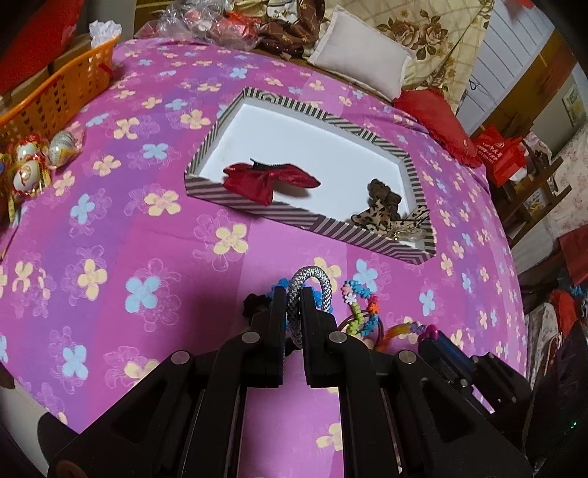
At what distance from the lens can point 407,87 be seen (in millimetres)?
786

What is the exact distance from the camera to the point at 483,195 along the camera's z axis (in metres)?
0.595

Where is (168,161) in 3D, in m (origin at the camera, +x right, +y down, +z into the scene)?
(-0.159, -0.104, 0.252)

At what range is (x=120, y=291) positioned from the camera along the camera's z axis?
0.558 ft

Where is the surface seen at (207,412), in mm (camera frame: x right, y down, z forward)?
(-21, 44, 43)

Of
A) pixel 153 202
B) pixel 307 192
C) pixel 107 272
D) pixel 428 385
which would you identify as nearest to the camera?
pixel 428 385

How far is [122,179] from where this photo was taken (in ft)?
0.715

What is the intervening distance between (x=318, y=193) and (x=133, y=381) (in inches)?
12.06

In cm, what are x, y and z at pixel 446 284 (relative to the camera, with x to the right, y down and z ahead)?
(26.3, 7.2, 31.3)

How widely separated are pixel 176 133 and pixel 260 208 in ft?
0.614

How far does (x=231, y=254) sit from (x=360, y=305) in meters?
0.154

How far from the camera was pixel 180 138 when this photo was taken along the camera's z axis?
0.902ft

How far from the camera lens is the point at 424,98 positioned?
0.696 metres

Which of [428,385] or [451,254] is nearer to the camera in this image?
[428,385]

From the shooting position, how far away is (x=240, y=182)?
20.3 centimetres

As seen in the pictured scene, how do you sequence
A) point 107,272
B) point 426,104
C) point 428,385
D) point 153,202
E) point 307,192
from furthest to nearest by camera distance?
point 426,104, point 307,192, point 153,202, point 107,272, point 428,385

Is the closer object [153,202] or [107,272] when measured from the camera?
[107,272]

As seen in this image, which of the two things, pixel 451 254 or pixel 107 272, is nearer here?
pixel 107 272

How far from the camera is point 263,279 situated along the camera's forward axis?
22.4 cm

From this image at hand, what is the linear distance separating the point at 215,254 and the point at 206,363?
0.163m

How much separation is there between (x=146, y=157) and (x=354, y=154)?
1.092 feet

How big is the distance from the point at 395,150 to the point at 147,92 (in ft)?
1.648

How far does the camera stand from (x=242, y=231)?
0.793 feet
